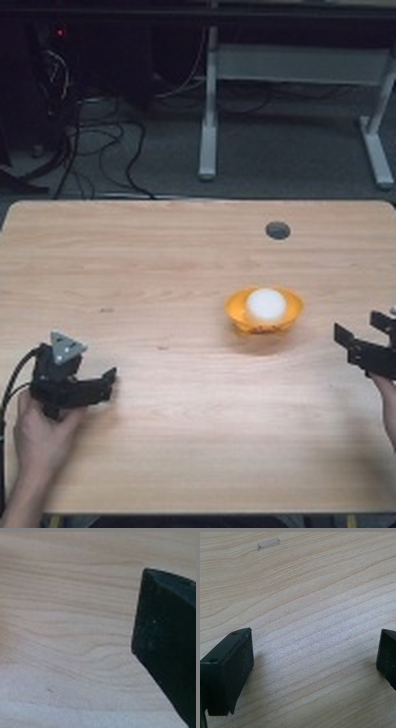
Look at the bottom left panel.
Which one is more distant from the lens: the surface at x=150, y=538 or the surface at x=12, y=629?
1. the surface at x=12, y=629
2. the surface at x=150, y=538
Answer: 2
please estimate depth for the surface at x=78, y=706
1. 21.7 centimetres
2. 41.3 centimetres
Answer: 1
Tell me how far it is between the surface at x=185, y=592 and the surface at x=12, y=629.
1. 69.2 centimetres
2. 33.2 centimetres
3. 7.7 centimetres
4. 16.0 centimetres
Answer: 4
How far is the surface at x=39, y=647 from the surface at x=150, y=538?
1. 11.7 centimetres
2. 19.1 centimetres
3. 31.2 centimetres
Answer: 1
The surface at x=39, y=647 is how far from the camera?
1. 43.3 centimetres
2. 12.6 centimetres
3. 23.4 centimetres
4. 80.0 centimetres
Answer: 3
Can you measure the surface at x=135, y=569 to the surface at x=78, y=706?
1. 21.0 centimetres
2. 5.1 centimetres
3. 10.4 centimetres
4. 2.5 centimetres
Answer: 3
